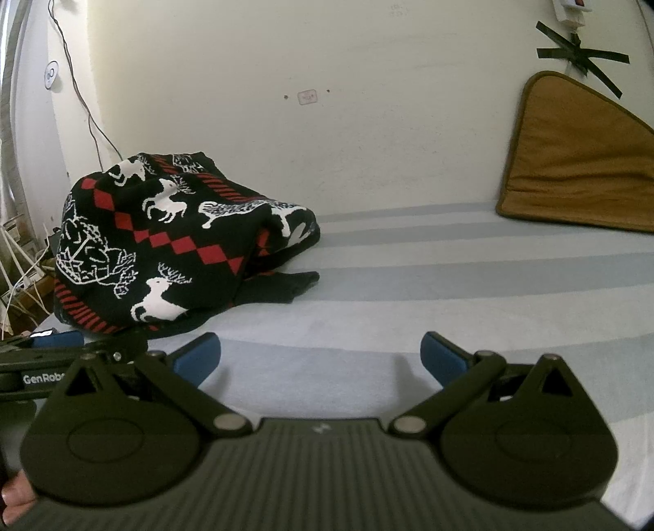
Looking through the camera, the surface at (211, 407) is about 62 mm away.
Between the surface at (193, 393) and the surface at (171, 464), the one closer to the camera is the surface at (171, 464).
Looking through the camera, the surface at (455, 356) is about 98 mm away.
